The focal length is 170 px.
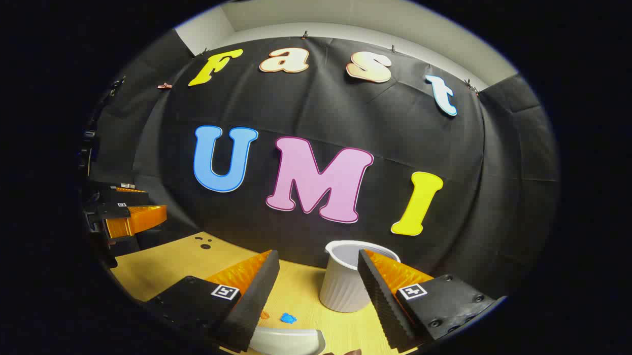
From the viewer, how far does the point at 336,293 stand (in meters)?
0.34

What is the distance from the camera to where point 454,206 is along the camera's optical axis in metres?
0.52

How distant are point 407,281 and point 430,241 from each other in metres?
0.72

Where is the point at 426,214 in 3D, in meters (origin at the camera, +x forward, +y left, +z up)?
(0.548, -0.463, -0.174)

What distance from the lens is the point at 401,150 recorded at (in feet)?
1.75

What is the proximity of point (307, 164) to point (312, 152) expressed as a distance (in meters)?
0.05

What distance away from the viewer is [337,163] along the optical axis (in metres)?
0.55

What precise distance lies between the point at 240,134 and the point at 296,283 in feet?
2.27

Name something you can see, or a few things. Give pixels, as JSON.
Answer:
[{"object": "white dustpan", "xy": [287, 342]}, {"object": "orange scrap", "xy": [265, 315]}, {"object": "bright blue scrap", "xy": [288, 318]}]

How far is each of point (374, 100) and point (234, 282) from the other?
665 millimetres

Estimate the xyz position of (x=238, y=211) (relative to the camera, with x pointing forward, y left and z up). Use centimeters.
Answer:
(63.3, 33.8, -16.6)

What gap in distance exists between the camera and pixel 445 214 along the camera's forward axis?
532 mm

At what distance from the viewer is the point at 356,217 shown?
0.58 meters

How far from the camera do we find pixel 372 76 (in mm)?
509

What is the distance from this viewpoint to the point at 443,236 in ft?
1.78
